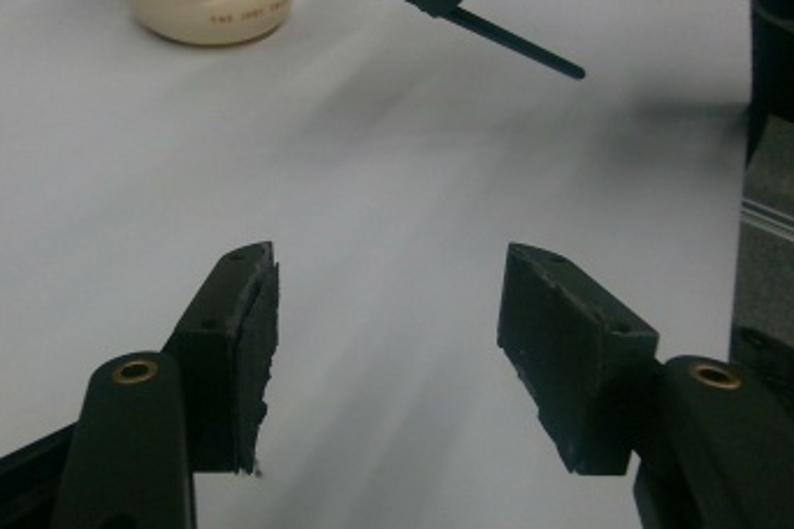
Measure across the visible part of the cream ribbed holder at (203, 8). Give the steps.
Actual size ≈ 9.1 cm
Edges: (133, 9), (289, 9)
Size in pixels = 289 − 133 = 156 px
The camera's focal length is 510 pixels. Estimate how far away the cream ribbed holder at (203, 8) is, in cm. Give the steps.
Depth = focal length × actual size / size in pixels = 510 × 9.1 / 156 = 29.8 cm
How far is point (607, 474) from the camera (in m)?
0.08
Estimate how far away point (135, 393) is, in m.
0.06
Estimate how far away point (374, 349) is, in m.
0.19
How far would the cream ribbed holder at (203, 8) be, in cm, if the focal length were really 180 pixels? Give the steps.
Depth = focal length × actual size / size in pixels = 180 × 9.1 / 156 = 10.5 cm
